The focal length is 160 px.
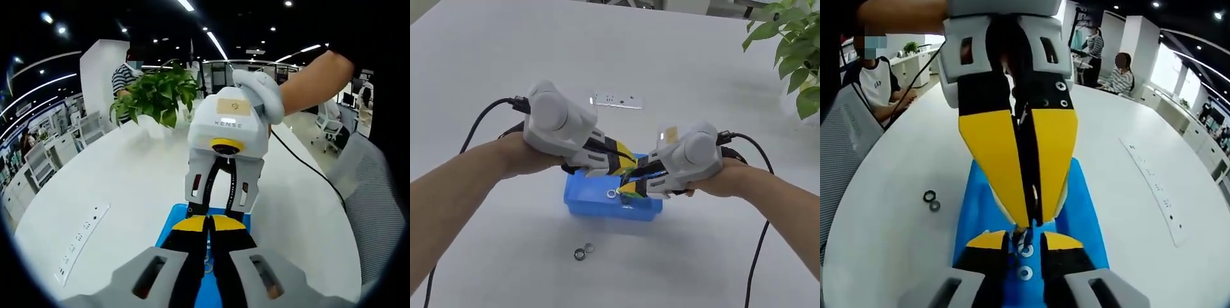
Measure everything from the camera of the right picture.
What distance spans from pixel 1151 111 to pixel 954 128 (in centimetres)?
99.9

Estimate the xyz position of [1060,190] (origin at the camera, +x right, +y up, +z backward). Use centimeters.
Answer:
(1.4, -1.4, -6.1)

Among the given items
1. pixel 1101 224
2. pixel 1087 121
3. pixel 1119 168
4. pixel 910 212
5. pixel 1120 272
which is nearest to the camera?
pixel 1120 272

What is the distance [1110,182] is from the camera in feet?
0.784

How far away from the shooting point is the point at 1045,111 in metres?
0.065

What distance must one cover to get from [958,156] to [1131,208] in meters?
0.290

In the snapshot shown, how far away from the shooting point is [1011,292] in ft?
0.354

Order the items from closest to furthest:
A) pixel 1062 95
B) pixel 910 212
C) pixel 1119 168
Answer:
pixel 1062 95
pixel 910 212
pixel 1119 168

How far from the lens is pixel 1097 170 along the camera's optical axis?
258 millimetres

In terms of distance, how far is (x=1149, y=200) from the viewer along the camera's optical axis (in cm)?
21.5

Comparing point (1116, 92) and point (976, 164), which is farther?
point (1116, 92)

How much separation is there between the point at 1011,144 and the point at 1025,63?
46 millimetres

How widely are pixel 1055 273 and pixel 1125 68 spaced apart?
2150 mm

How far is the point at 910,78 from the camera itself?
2424 mm

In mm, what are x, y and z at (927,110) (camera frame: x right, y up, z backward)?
(-252, 114, -347)

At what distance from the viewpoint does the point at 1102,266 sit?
0.096m

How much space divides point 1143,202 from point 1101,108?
37.9 centimetres

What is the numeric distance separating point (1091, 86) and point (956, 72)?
2347mm

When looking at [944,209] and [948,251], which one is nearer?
[948,251]

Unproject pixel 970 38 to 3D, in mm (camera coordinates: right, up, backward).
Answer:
(-31, 67, -71)

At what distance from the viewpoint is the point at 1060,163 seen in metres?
0.062

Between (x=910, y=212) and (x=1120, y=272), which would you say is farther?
(x=910, y=212)

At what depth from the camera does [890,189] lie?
0.169m
